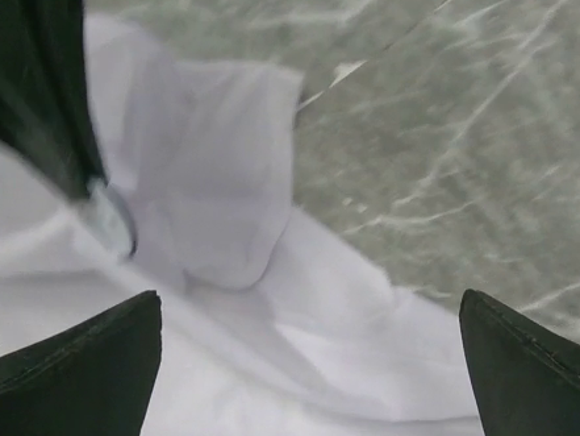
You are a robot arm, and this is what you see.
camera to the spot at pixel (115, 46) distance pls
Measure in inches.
The depth is 14.0 in.

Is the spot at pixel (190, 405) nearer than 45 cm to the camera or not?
yep

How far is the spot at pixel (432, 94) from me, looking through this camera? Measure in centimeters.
The camera is 35.2 cm from the spot at pixel (432, 94).

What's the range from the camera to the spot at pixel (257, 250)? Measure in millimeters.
The camera is 330 mm from the spot at pixel (257, 250).

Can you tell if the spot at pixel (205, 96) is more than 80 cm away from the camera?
nope

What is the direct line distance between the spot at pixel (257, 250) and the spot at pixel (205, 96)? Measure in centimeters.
Estimated: 10.8 cm.

